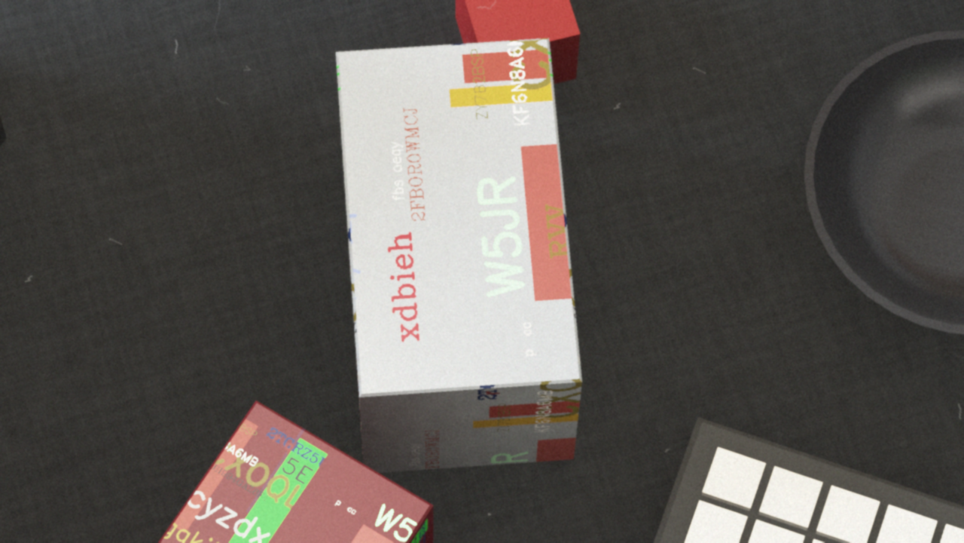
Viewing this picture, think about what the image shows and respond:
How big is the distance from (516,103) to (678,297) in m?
0.097

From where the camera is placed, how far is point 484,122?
1054 millimetres

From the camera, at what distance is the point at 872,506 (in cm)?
106.3

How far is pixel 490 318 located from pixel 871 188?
16.2 centimetres

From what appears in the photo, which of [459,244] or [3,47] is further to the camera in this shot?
[3,47]

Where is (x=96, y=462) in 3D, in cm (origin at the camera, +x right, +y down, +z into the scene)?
(-12.4, 6.2, 108.3)

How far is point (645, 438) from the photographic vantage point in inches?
42.87

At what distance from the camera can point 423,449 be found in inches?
41.96

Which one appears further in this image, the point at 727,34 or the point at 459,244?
the point at 727,34

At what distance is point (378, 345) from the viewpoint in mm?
1024

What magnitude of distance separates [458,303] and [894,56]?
0.186m

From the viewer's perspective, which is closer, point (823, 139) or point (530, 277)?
point (530, 277)

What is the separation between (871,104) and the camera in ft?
3.672

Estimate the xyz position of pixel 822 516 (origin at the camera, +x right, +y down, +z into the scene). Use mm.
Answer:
(108, 77, 1061)

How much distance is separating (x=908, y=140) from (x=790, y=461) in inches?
4.98

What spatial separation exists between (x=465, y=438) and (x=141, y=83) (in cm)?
17.8

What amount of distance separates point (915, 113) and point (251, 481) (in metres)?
0.281

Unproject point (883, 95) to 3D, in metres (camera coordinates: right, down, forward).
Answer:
(0.134, -0.059, 1.120)

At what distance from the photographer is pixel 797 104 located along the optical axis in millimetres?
1137

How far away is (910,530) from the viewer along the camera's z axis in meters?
1.060

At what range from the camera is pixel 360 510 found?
980 millimetres
